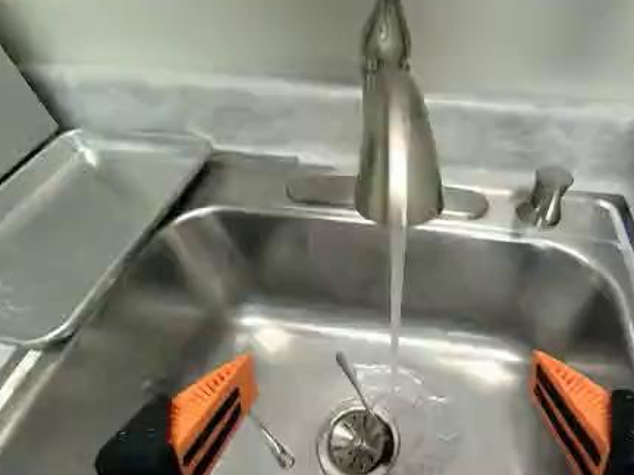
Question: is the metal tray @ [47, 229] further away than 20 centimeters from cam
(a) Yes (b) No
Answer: (a)

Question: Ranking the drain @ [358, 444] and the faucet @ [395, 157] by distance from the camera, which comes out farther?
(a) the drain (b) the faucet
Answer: (a)

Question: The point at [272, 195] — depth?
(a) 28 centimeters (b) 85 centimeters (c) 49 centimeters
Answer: (c)

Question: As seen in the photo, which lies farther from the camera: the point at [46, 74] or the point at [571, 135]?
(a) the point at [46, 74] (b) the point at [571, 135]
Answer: (a)

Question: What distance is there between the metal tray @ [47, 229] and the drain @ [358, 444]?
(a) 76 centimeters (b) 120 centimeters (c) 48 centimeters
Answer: (c)

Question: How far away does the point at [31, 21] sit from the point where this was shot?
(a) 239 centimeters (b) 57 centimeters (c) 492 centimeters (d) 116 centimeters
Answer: (b)

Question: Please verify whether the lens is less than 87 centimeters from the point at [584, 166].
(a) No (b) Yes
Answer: (b)

